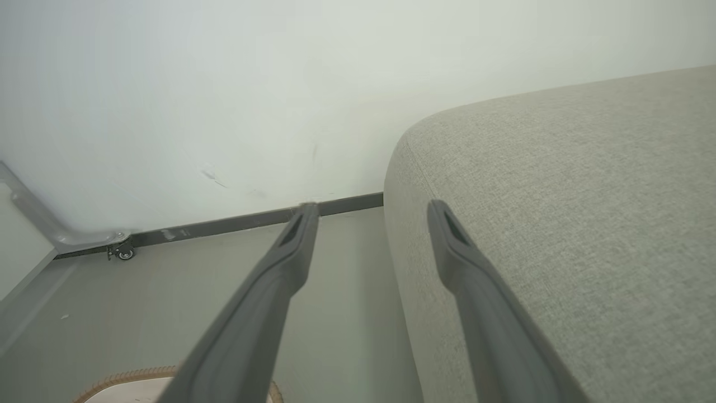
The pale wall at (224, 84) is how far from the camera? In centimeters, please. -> 58.3 cm
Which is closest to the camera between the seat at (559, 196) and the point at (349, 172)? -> The seat at (559, 196)
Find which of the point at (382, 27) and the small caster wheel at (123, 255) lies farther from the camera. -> The small caster wheel at (123, 255)
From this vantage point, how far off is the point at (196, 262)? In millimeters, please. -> 735 mm
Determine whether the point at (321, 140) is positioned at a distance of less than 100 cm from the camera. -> Yes
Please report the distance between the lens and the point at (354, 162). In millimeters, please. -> 722 mm
